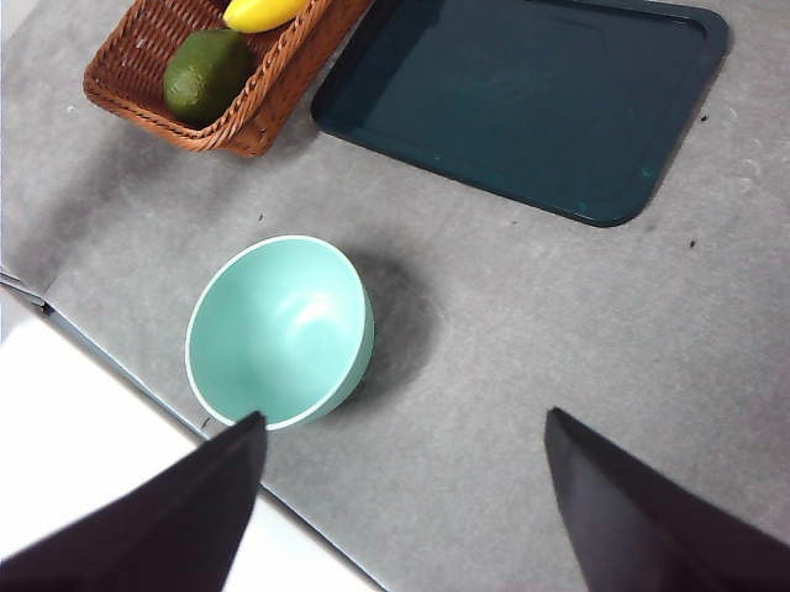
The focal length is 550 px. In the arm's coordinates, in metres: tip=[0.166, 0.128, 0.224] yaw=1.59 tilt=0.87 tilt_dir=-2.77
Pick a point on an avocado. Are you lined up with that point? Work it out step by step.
Avocado: pixel (206, 73)
Where the gripper would land if lowered straight down: (547, 503)
Error right in the picture ≈ -0.224 m
Error up in the picture ≈ 0.316 m
Picture right, in the arm's axes = (cos(yaw), sin(yaw)) = (cos(1.59), sin(1.59)) = (-0.019, 1.000)
Picture up, in the arm's axes = (-sin(yaw), cos(yaw)) = (-1.000, -0.019)
Move = error right × picture right + error up × picture up = -0.224 × (-0.019, 1.000) + 0.316 × (-1.000, -0.019) = (-0.312, -0.230) m
Target = tip + move = (0.166, 0.128) + (-0.312, -0.230) = (-0.146, -0.102) m
Length of the move = √((-0.312)² + (-0.230)²) = 0.388 m
Lined up (within 0.02 m)? 0.388 ≥ 0.02, so no
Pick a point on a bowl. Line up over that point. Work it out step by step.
Bowl: pixel (282, 331)
Where the gripper would land if lowered straight down: (547, 503)
Error right in the picture ≈ -0.167 m
Error up in the picture ≈ 0.112 m
Picture right, in the arm's axes = (cos(yaw), sin(yaw)) = (cos(1.59), sin(1.59)) = (-0.019, 1.000)
Picture up, in the arm's axes = (-sin(yaw), cos(yaw)) = (-1.000, -0.019)
Move = error right × picture right + error up × picture up = -0.167 × (-0.019, 1.000) + 0.112 × (-1.000, -0.019) = (-0.109, -0.169) m
Target = tip + move = (0.166, 0.128) + (-0.109, -0.169) = (0.057, -0.041) m
Length of the move = √((-0.109)² + (-0.169)²) = 0.201 m
Lined up to begin with (within 0.02 m)? 0.201 ≥ 0.02, so no
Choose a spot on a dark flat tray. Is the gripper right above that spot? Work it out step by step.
Dark flat tray: pixel (531, 100)
Where the gripper would land if lowered straight down: (547, 503)
Error right in the picture ≈ 0.016 m, ignoring height (the point only appears left of the landing spot because of the viewpoint)
Error up in the picture ≈ 0.258 m
Picture right, in the arm's axes = (cos(yaw), sin(yaw)) = (cos(1.59), sin(1.59)) = (-0.019, 1.000)
Picture up, in the arm's axes = (-sin(yaw), cos(yaw)) = (-1.000, -0.019)
Move = error right × picture right + error up × picture up = 0.016 × (-0.019, 1.000) + 0.258 × (-1.000, -0.019) = (-0.258, 0.011) m
Target = tip + move = (0.166, 0.128) + (-0.258, 0.011) = (-0.092, 0.139) m
Length of the move = √((-0.258)² + 0.011²) = 0.258 m
Lined up (within 0.02 m)? 0.258 ≥ 0.02, so no
